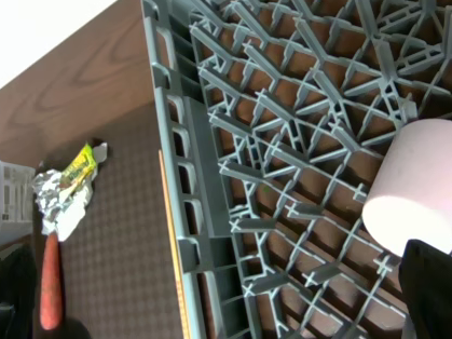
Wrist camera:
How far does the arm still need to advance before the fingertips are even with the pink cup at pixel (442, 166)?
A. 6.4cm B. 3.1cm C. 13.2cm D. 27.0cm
C
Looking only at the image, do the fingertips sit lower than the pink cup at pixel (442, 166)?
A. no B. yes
B
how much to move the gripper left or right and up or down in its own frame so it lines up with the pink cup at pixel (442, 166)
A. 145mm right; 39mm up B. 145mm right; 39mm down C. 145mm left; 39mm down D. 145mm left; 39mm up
B
